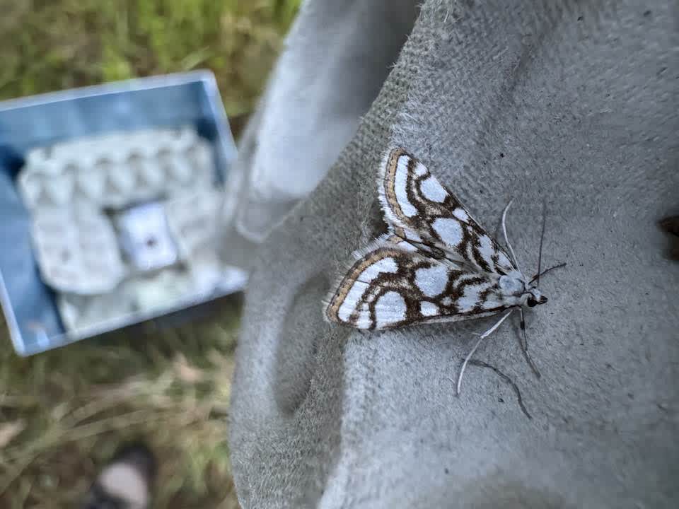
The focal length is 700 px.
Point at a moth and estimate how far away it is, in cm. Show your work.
Position in the image: (431, 263)
Opposite edges: (375, 240), (543, 303)
Apparent size = √((543 − 375)² + (303 − 240)²) = 179 px
Real size ≈ 1.2 cm
Distance from the camera = focal length × real size ÷ apparent size = 700 × 1.2 ÷ 179 = 4.7 cm
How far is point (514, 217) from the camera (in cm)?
4.8
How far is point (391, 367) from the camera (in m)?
0.042
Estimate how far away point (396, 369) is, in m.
0.042
